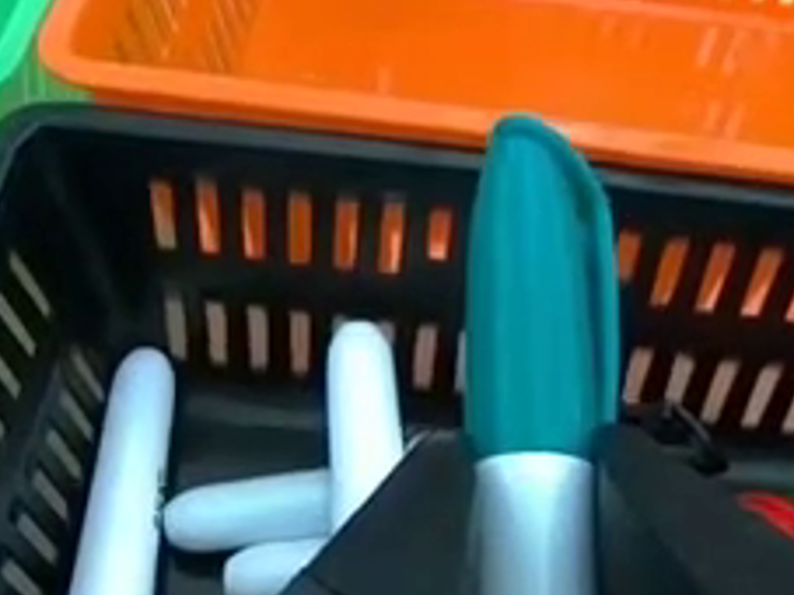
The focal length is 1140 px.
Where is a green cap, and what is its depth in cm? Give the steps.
Position in the image: (536, 278)
Endpoints: (470, 287), (617, 287)
Size in pixels = 617 - 470 = 147 px
Physical size: about 1.5 cm
Distance from the camera = focal length * physical size / size in pixels = 1140 * 1.5 / 147 = 11.6 cm
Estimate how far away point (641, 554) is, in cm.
8.3
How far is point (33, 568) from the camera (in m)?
0.161
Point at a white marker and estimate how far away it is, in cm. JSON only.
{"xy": [117, 547], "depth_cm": 16.3}
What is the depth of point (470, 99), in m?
0.240
